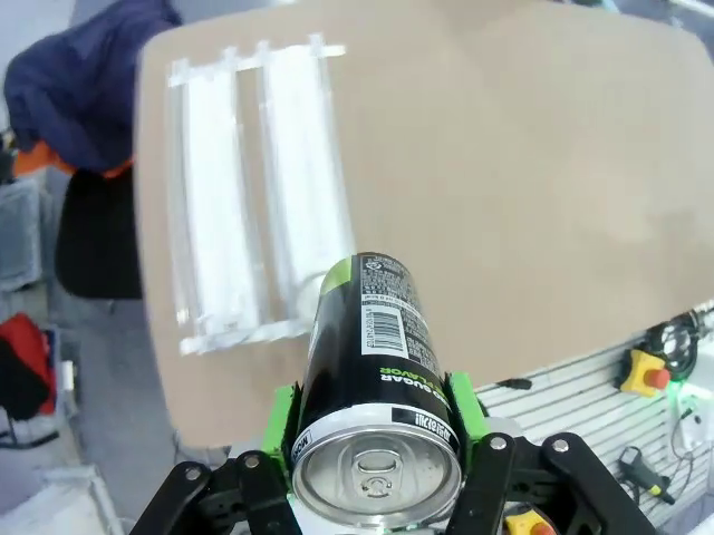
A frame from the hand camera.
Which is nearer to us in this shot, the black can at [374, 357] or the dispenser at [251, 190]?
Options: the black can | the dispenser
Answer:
the black can
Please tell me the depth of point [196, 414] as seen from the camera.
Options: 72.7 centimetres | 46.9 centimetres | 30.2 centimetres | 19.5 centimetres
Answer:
46.9 centimetres
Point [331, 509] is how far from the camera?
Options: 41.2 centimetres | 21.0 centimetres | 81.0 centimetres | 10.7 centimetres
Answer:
10.7 centimetres
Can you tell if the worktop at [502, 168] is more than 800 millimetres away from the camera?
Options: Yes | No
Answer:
No
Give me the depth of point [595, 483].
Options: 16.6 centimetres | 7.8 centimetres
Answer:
7.8 centimetres
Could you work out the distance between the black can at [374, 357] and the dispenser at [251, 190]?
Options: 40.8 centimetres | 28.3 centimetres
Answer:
40.8 centimetres
